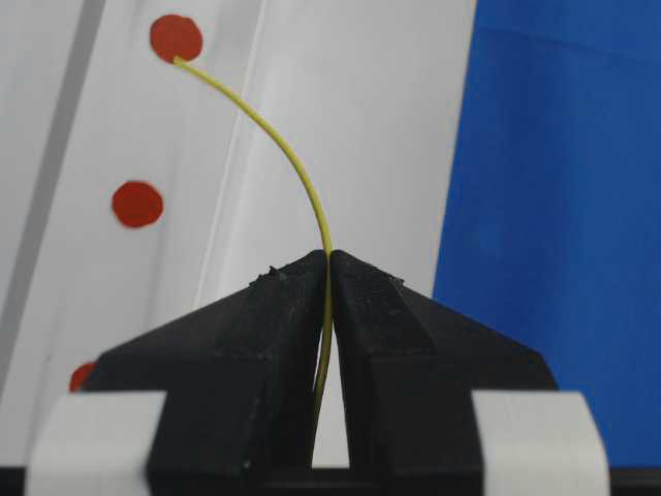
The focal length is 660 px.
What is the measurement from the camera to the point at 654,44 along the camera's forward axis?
274mm

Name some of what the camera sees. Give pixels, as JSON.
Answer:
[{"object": "solder", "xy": [276, 137]}]

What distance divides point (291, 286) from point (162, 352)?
42 millimetres

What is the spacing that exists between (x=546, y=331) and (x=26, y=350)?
0.623 feet

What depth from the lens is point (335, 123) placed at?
0.252 m

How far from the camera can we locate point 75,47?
0.782ft

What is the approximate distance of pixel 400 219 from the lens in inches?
9.90

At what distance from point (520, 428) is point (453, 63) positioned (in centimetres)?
21.9

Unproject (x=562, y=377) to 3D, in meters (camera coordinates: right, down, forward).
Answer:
(0.095, 0.052, 0.255)

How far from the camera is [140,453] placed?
63 millimetres

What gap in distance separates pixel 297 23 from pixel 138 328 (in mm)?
130

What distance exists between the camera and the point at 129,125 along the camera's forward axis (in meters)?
0.224

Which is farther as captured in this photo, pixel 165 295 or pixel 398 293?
pixel 165 295

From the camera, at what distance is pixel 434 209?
25.4cm

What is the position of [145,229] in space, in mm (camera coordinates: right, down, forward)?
(-58, -5, 221)

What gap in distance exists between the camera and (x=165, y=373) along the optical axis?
7.4 cm

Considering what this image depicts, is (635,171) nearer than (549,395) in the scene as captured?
No

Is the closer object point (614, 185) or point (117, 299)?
point (117, 299)
